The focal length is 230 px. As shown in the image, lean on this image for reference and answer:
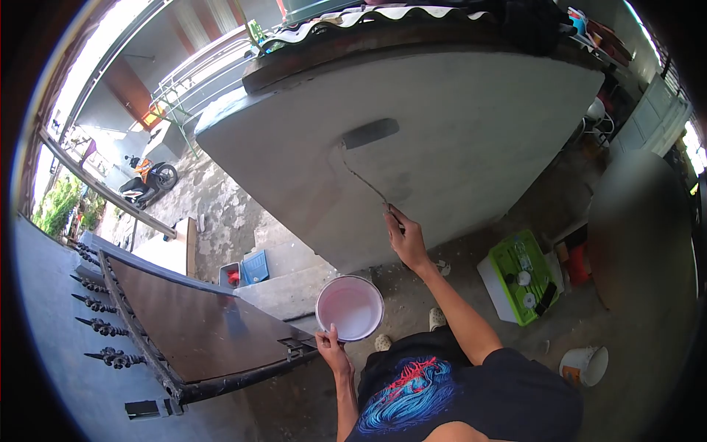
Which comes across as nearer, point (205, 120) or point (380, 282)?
point (205, 120)

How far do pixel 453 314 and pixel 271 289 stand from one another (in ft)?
4.71

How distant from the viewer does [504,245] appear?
1169 millimetres

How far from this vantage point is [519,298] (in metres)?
1.07

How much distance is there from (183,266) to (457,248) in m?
3.26

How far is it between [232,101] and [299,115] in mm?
130

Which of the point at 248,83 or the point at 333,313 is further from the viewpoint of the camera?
the point at 333,313

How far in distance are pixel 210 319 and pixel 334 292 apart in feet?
6.50

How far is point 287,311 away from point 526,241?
165.4cm

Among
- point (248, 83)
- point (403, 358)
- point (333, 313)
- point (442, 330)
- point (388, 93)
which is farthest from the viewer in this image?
point (333, 313)

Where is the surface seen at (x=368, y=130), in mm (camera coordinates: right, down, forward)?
(7, -184, 421)

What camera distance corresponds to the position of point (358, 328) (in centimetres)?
63.4

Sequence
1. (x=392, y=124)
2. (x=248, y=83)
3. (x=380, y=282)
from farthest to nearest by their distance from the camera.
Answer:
(x=380, y=282) > (x=392, y=124) > (x=248, y=83)

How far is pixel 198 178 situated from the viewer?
3012 millimetres

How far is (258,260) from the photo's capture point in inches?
71.94

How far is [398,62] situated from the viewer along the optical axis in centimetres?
30.5

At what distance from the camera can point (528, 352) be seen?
1193mm

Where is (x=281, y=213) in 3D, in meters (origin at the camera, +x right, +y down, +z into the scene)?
(-0.245, -0.032, 0.633)

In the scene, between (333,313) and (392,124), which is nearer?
(392,124)

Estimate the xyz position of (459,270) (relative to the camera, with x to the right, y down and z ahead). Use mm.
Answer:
(670, 326, 1492)

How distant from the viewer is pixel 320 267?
1572 millimetres

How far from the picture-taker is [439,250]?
1.57m

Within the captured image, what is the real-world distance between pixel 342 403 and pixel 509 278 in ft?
3.72
